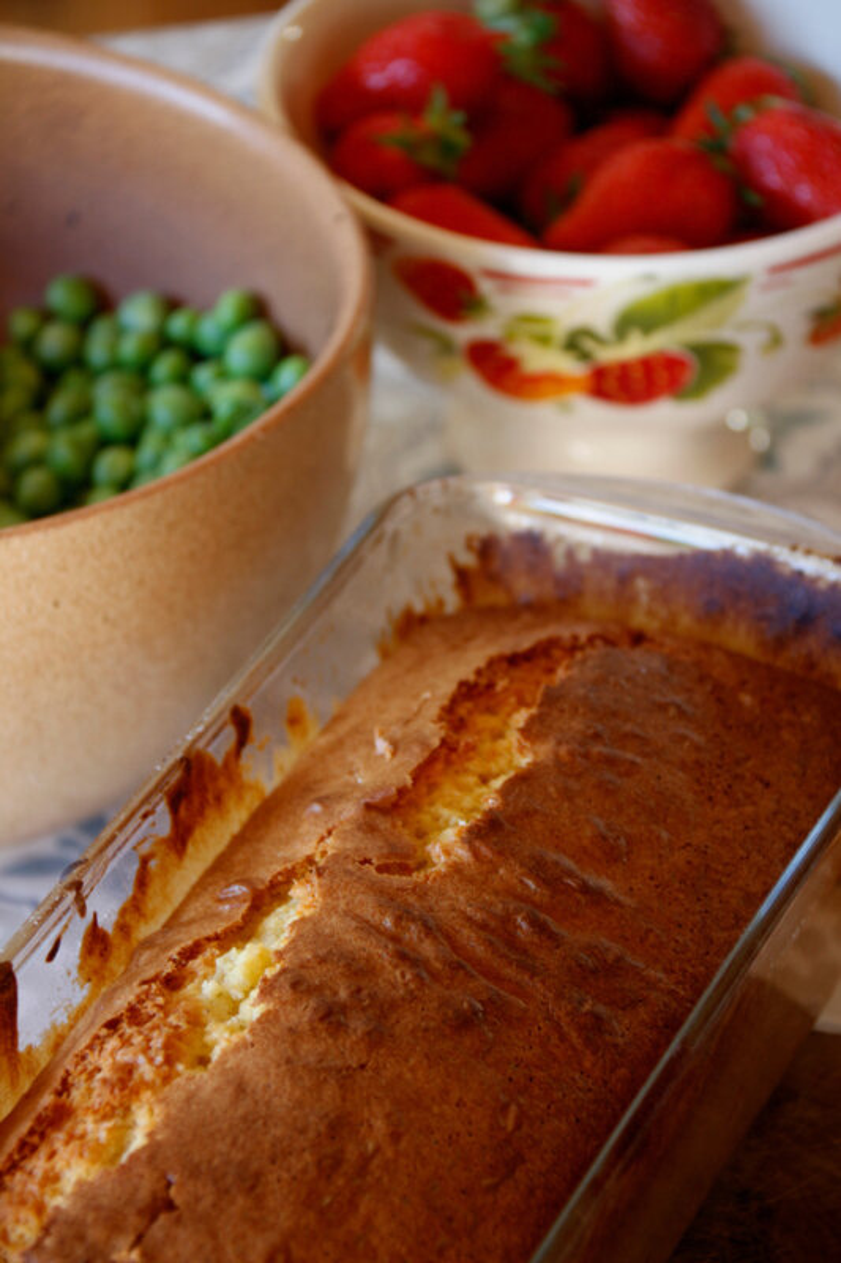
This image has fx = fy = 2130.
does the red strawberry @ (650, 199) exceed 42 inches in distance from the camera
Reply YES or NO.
NO.

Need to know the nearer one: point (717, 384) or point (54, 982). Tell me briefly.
Point (54, 982).

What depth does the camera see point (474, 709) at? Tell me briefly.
15.3 inches.

